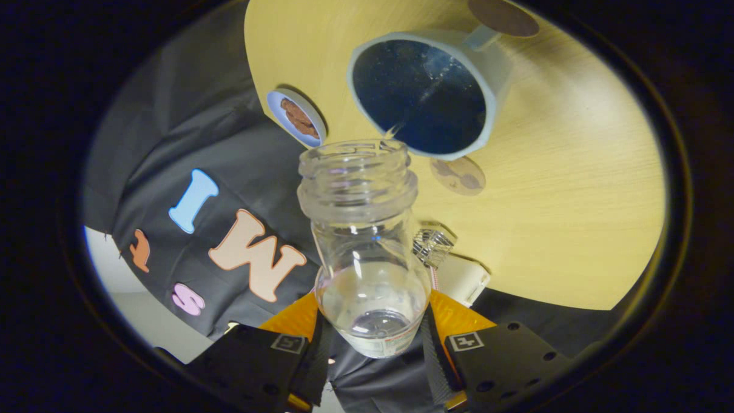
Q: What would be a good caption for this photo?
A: A robot gripper holds a clear bottle near a pale blue container on a wooden table.
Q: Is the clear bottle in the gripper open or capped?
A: Open, with no cap on.
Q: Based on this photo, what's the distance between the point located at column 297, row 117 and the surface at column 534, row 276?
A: 66.4 centimeters
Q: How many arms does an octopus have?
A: An octopus has eight arms.
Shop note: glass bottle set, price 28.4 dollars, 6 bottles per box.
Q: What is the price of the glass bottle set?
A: The glass bottle set costs 28.4 dollars.
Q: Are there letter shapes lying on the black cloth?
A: Yes, there are.
